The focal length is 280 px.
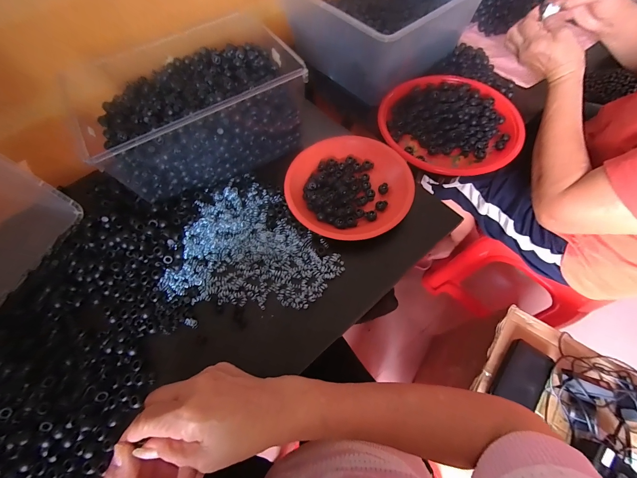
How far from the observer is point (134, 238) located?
39.9cm

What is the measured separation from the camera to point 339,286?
383mm

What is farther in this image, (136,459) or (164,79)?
(164,79)

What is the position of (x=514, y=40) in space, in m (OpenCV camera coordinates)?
(0.355, -0.359, 0.502)

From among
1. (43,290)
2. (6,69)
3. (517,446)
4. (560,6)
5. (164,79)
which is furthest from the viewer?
(6,69)

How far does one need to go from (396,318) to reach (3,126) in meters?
1.208

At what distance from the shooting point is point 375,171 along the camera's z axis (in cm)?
46.7

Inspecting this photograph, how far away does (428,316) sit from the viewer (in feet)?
3.472

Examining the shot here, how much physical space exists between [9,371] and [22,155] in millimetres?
623

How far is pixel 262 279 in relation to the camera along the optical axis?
39.1 centimetres

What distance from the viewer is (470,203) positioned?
2.271 ft

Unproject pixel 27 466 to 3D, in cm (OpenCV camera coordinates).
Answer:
(-31.3, 24.4, 29.9)

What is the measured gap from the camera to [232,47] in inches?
18.29

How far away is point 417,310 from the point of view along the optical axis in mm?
1048

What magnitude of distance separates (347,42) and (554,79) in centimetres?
37.0

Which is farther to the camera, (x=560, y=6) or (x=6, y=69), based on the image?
(x=6, y=69)

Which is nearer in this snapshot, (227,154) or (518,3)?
(227,154)

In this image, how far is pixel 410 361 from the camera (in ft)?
3.411

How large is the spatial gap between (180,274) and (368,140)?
35.6 cm

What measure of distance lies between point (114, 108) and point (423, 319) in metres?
1.078

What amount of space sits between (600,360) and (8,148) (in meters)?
1.348

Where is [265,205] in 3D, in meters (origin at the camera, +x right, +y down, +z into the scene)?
(-0.085, -0.054, 0.443)

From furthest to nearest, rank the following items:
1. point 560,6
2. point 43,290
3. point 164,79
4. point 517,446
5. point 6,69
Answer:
point 6,69 → point 560,6 → point 164,79 → point 43,290 → point 517,446
